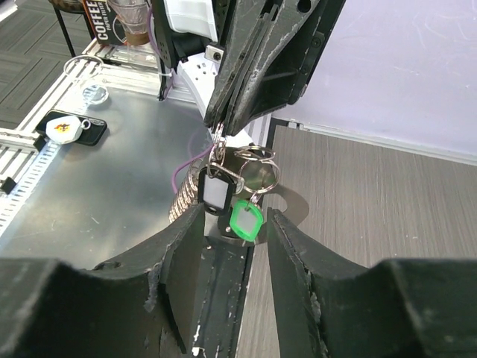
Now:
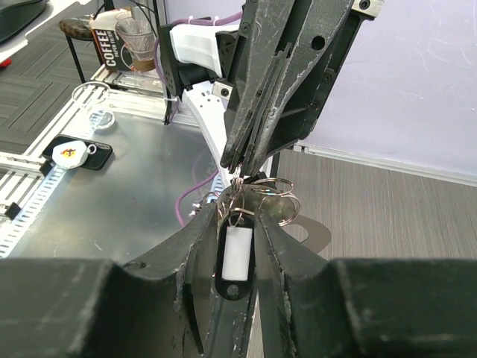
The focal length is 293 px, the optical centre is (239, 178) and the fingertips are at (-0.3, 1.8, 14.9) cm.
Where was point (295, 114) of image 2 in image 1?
[282, 78]
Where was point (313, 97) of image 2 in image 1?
[302, 61]
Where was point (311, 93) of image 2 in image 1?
[299, 58]
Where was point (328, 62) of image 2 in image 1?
[316, 25]
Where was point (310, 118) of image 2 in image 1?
[299, 83]
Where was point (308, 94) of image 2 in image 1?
[296, 58]
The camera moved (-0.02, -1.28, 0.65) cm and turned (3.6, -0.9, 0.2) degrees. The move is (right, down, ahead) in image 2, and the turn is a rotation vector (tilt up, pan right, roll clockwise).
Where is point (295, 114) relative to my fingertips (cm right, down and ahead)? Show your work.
Match in image 1: (282, 78)
Lens distortion: small
With the camera's turn undone = (282, 78) rotated by (-3.6, 0.9, -0.2) degrees = (286, 98)
Parallax in y = 98 − 114 = -16 px
Pixels from centre = 98 − 178 = -80 px
Depth = (focal length × move down − pixels from centre × move ahead) / parallax = (293 × (-1.28) − (-80) × 0.65) / (-16) = (-375.04 − (-52)) / (-16) = -323.04 / (-16) = 20.2 cm
Right of the camera = (x − centre x) × depth / focal length = (295 − 239) × 20.2 / 293 = 3.9 cm
Down from the camera = (y − centre y) × depth / focal length = (114 − 178) × 20.2 / 293 = -4.4 cm
From the fingertips = (right, down, depth) − fingertips = (3.9, -4.4, 20.2) − (-0.3, 1.8, 14.9) = (4.2, -6.2, 5.3) cm
Is that point where the fingertips would close? no
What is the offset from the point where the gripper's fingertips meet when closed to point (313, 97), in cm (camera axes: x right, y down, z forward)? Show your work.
Match in image 1: (302, 61)
Lens distortion: small
With the camera's turn undone = (302, 61) rotated by (-3.6, 0.9, -0.2) degrees = (305, 81)
Parallax in y = 81 − 97 = -16 px
Pixels from centre = 81 − 178 = -97 px
Depth = (focal length × move down − pixels from centre × move ahead) / parallax = (293 × (-1.28) − (-97) × 0.65) / (-16) = (-375.04 − (-63.05)) / (-16) = -311.99 / (-16) = 19.5 cm
Right of the camera = (x − centre x) × depth / focal length = (313 − 239) × 19.5 / 293 = 4.9 cm
Down from the camera = (y − centre y) × depth / focal length = (97 − 178) × 19.5 / 293 = -5.4 cm
From the fingertips = (right, down, depth) − fingertips = (4.9, -5.4, 19.5) − (-0.3, 1.8, 14.9) = (5.2, -7.2, 4.6) cm
Is that point where the fingertips would close? no
